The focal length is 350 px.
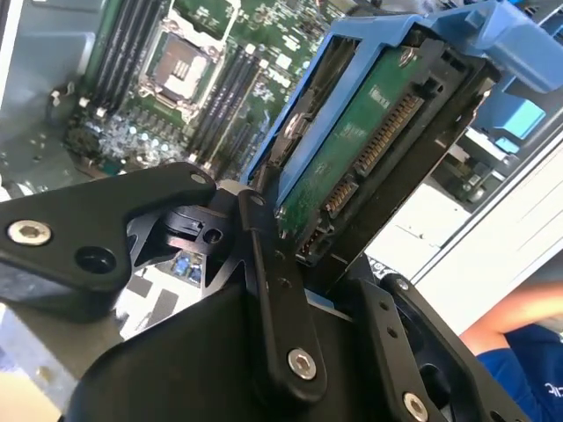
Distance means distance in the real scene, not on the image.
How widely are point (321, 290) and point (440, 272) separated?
51.5cm

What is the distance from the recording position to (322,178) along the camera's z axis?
112mm

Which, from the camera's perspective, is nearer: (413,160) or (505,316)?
(413,160)

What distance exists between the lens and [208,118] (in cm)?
41.4

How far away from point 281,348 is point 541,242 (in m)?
0.62

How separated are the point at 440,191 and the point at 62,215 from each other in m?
0.30

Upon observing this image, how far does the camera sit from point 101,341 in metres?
0.06

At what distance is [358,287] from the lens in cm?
9.9

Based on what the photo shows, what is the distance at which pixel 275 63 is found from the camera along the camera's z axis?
1.275 feet

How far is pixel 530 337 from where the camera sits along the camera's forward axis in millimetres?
850

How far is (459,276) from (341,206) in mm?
545

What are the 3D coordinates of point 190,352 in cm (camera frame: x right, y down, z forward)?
(-1.7, 2.5, 6.3)

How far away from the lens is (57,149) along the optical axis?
38.5 cm

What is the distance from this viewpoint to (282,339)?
0.07 meters

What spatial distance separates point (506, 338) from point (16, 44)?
38.12 inches

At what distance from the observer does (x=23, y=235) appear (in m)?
0.06

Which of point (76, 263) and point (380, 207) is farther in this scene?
point (380, 207)

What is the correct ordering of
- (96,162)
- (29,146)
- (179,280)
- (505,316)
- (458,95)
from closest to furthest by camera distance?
(458,95)
(29,146)
(96,162)
(179,280)
(505,316)

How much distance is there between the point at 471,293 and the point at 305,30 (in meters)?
0.49

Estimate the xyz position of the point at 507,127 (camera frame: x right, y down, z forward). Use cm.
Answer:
(18.8, -7.3, 28.7)

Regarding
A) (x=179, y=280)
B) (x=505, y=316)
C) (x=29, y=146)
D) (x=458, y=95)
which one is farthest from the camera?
(x=505, y=316)

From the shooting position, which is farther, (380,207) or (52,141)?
(52,141)

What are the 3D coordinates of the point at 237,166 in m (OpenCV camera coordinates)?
(-0.058, -0.061, 0.444)
